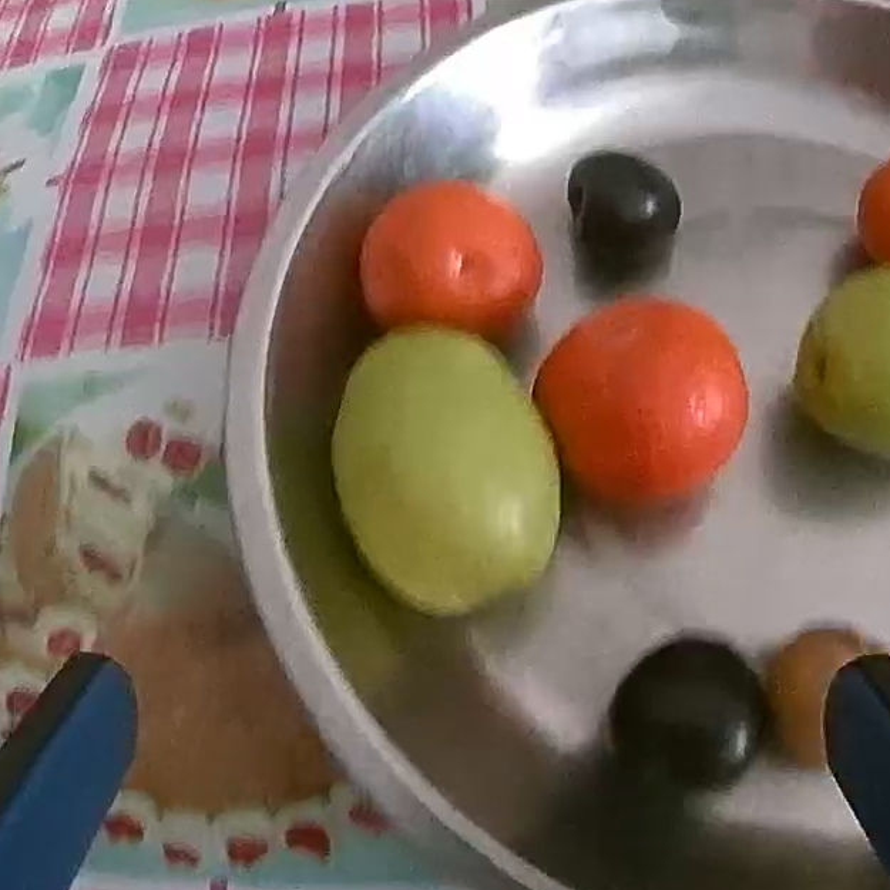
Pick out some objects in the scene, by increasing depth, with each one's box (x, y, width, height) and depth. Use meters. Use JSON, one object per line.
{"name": "black round fruit", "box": [608, 635, 160, 154], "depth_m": 0.136}
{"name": "brown round fruit", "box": [765, 627, 116, 142], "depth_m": 0.138}
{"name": "green fruit", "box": [332, 326, 228, 291], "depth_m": 0.142}
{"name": "black round fruit", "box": [567, 151, 114, 125], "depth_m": 0.188}

